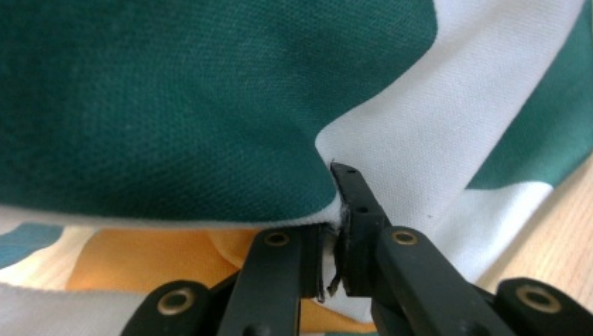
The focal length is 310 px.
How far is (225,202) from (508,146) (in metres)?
0.151

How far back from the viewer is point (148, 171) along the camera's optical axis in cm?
6.5

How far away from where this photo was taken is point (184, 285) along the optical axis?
61 millimetres

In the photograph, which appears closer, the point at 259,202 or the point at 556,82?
the point at 259,202

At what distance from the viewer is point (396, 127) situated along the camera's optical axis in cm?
13.1

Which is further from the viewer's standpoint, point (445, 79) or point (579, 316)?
point (445, 79)

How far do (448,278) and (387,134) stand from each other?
76mm

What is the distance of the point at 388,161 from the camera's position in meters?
0.122

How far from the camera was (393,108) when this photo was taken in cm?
13.5

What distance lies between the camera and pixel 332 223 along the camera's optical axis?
0.282 ft

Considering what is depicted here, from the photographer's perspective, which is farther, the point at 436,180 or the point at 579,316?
the point at 436,180

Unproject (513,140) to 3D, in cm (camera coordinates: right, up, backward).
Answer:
(11.1, 1.4, -15.6)

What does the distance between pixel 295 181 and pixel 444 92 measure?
0.303ft

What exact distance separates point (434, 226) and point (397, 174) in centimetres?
2.9

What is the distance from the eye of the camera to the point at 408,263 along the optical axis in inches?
2.41

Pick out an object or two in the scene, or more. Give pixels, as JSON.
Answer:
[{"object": "wooden table", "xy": [561, 232]}]

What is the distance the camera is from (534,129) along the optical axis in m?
0.158

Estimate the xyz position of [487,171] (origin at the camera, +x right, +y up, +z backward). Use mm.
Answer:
(93, -2, -147)
